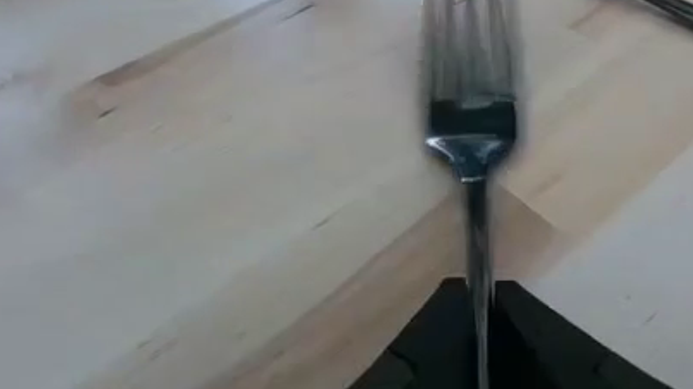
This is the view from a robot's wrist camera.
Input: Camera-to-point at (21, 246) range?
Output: roughly 0.124 meters
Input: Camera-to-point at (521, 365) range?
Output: roughly 0.075 meters
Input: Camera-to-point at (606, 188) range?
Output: roughly 0.111 meters
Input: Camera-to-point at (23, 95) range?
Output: roughly 0.155 meters
